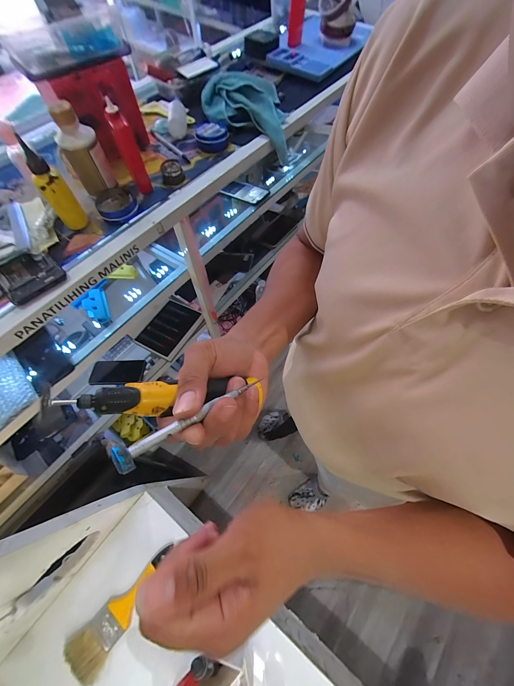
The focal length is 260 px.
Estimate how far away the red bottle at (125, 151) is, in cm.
41.5
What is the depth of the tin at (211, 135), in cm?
51.9
